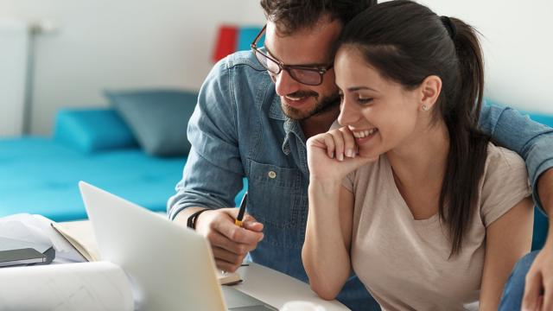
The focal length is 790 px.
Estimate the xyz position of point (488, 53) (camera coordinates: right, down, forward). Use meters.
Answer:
(0.73, -0.35, 2.74)

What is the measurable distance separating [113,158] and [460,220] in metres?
2.13

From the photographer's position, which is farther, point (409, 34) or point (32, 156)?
point (32, 156)

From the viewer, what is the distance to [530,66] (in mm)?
2602

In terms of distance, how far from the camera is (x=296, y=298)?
1.33 meters

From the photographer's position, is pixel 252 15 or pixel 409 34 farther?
pixel 252 15

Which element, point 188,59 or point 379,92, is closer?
point 379,92

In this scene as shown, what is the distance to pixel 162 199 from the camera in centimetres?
278

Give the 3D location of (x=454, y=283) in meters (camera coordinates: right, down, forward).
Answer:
(0.31, 0.22, 1.39)

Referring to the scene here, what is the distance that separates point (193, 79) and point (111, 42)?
1.65ft

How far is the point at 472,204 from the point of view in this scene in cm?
137

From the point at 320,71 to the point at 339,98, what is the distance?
0.09m

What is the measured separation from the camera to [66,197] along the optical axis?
8.87 feet

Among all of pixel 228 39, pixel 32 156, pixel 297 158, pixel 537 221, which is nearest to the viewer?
pixel 297 158

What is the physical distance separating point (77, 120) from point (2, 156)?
38 cm

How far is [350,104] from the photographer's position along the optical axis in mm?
1312

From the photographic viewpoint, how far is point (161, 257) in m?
1.05

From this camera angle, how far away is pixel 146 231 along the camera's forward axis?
104 cm

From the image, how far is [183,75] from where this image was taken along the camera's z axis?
163 inches

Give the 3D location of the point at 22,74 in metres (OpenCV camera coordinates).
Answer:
(-1.16, -0.37, 3.62)

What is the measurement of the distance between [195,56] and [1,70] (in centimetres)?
101

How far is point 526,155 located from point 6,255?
2.93 feet

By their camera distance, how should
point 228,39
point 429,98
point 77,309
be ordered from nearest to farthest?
point 77,309 → point 429,98 → point 228,39
